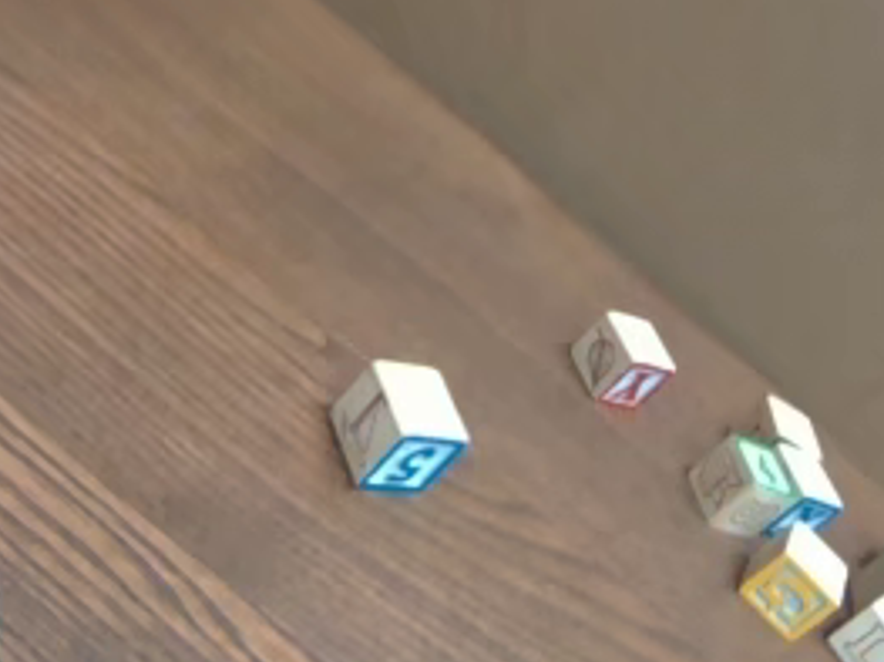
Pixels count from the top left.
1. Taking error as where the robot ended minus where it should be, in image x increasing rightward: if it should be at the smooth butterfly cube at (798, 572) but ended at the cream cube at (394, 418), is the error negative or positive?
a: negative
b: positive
a: negative
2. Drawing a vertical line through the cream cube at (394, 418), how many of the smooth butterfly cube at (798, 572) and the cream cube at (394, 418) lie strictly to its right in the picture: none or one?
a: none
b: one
b: one
